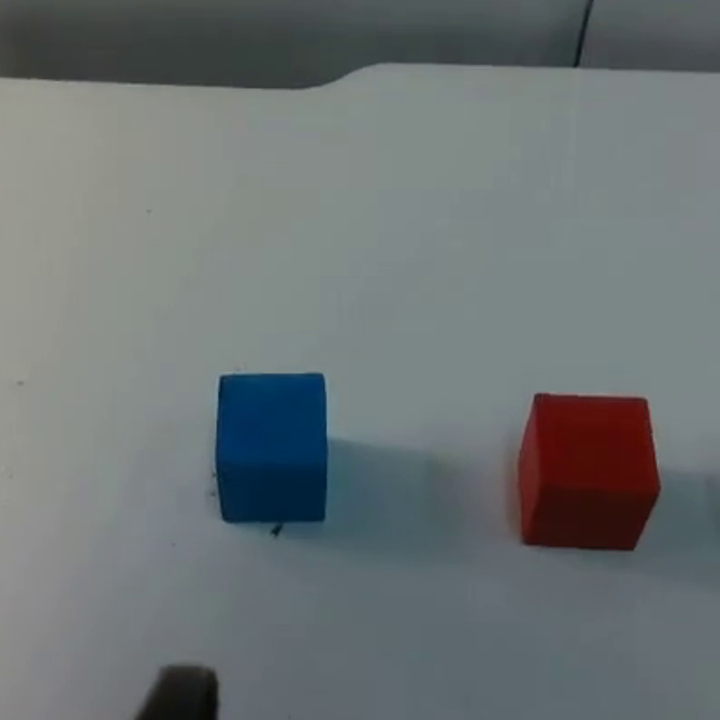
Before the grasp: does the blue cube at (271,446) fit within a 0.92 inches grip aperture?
No.
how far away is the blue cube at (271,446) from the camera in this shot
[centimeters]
47.4 centimeters.
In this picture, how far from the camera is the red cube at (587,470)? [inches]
18.3 inches.
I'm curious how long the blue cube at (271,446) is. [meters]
0.068 meters.
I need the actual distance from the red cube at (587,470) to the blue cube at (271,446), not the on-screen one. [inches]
5.3 inches.
